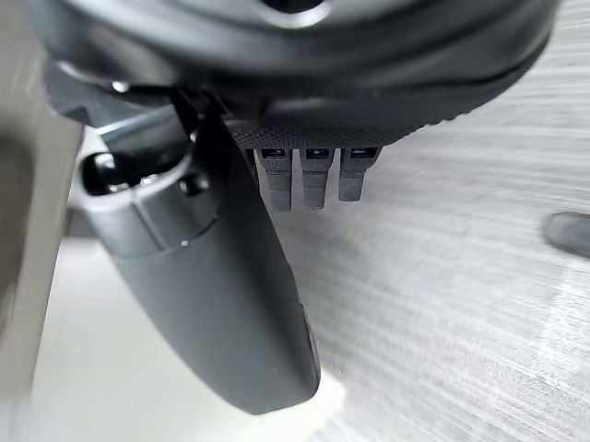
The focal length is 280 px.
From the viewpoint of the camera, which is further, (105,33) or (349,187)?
(349,187)

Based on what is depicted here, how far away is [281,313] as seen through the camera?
6.6 cm

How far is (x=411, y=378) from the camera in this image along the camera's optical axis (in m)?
0.613

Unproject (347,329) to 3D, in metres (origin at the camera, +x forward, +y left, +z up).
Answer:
(0.713, -0.121, -0.268)

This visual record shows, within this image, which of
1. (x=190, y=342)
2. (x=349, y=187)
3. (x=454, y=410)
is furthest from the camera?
(x=454, y=410)

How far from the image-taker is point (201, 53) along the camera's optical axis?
4.2 centimetres

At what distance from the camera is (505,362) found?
51.7 centimetres

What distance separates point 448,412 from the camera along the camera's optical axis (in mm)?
566

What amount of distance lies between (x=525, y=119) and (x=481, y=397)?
1.775ft

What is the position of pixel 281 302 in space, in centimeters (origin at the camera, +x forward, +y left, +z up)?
(6.6, 0.4, -1.9)

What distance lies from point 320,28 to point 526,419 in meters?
0.716

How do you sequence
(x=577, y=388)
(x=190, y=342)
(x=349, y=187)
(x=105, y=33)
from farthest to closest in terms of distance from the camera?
1. (x=577, y=388)
2. (x=349, y=187)
3. (x=190, y=342)
4. (x=105, y=33)

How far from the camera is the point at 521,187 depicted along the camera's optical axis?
52.2cm

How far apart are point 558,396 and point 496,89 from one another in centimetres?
66.7

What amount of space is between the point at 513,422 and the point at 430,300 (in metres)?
0.249

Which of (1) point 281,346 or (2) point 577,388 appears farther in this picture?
(2) point 577,388

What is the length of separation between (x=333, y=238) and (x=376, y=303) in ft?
0.655

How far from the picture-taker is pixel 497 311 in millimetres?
531

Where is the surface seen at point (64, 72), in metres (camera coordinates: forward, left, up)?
(0.045, 0.038, 0.025)

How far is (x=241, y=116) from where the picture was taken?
0.062m

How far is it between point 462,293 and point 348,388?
1.195 feet

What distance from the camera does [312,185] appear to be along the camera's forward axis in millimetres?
160

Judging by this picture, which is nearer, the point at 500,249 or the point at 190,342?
the point at 190,342
